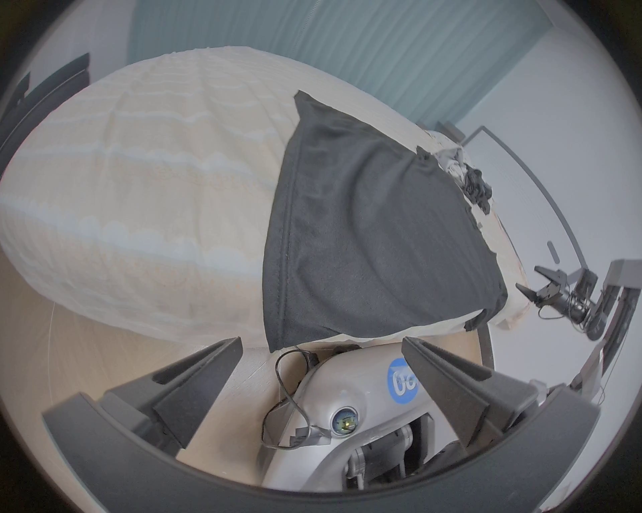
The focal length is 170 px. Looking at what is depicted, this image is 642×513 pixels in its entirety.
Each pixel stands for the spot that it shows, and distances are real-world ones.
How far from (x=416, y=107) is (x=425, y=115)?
15.5 cm

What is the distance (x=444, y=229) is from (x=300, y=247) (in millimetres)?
257

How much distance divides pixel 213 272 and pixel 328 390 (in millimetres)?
263

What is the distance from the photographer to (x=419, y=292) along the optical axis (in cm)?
16.8

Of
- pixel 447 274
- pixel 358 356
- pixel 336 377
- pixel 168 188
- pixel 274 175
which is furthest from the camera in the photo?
pixel 358 356

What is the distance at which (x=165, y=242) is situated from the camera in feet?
0.280

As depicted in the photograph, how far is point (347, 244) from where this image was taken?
0.449ft

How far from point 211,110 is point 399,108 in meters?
1.883

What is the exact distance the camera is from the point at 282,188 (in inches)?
5.14

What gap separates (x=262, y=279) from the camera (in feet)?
0.358

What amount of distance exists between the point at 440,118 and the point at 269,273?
2282 mm

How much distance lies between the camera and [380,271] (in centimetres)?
14.7

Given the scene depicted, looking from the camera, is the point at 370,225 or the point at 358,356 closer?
the point at 370,225

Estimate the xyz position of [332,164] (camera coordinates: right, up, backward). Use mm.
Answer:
(13, 98, -172)

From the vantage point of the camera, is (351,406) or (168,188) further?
(351,406)

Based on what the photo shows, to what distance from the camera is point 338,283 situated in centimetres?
12.6

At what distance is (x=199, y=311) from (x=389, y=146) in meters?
0.425

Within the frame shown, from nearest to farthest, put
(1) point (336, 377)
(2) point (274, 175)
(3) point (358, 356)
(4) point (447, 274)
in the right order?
(2) point (274, 175) < (4) point (447, 274) < (1) point (336, 377) < (3) point (358, 356)

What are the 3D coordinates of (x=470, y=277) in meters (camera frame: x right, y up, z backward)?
(0.254, -0.036, -0.236)

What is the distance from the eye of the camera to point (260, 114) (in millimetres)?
183

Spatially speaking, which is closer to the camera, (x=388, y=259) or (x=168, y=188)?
(x=168, y=188)

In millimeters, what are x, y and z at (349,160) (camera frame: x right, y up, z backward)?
(37, 118, -195)

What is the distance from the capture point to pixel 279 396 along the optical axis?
0.390 meters
